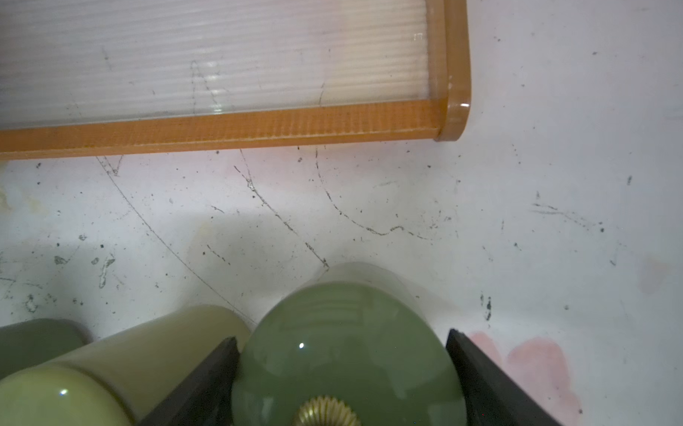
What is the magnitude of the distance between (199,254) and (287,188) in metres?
0.075

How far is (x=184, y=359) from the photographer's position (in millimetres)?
117

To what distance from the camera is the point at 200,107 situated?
18.2 centimetres

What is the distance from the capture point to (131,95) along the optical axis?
19.0 cm

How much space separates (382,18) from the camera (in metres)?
0.168

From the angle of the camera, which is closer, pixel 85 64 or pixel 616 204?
pixel 616 204

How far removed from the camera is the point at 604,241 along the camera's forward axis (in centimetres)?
14.2

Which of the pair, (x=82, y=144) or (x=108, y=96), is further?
(x=108, y=96)

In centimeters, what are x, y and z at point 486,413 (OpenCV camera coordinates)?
(4.1, 5.2, 7.1)

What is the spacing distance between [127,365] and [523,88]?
0.788ft

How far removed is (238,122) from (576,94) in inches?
8.12

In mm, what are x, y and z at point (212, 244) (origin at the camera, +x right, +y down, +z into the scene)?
(-89, 20, 174)

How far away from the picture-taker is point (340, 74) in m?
0.169

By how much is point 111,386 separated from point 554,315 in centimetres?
20.7

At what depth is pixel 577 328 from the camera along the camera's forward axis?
0.141m

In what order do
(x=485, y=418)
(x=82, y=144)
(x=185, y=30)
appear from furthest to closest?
(x=185, y=30) → (x=82, y=144) → (x=485, y=418)

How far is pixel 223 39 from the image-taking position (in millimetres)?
183

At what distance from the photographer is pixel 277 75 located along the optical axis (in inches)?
6.90

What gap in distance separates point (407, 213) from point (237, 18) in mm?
182

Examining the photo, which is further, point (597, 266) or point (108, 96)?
point (108, 96)

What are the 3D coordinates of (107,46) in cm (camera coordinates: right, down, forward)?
(-18.7, -12.4, 19.6)

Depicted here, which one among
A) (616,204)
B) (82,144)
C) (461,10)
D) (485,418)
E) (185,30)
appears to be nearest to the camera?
(485,418)

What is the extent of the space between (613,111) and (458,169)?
9.3 centimetres
